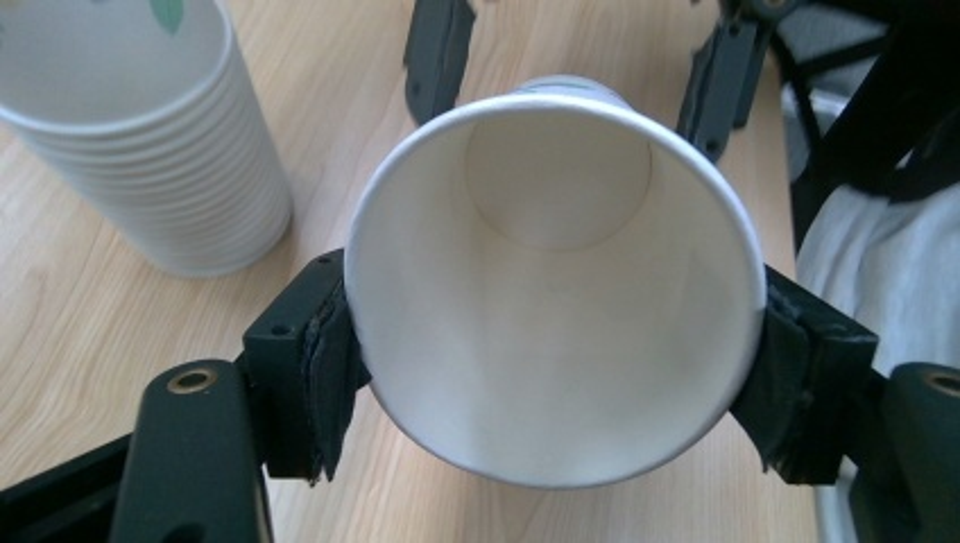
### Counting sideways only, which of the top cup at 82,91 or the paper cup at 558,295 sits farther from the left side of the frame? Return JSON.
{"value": "the paper cup"}

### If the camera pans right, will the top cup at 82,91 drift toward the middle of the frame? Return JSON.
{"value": "no"}

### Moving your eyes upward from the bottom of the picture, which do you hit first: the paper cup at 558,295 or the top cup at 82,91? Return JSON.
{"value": "the paper cup"}

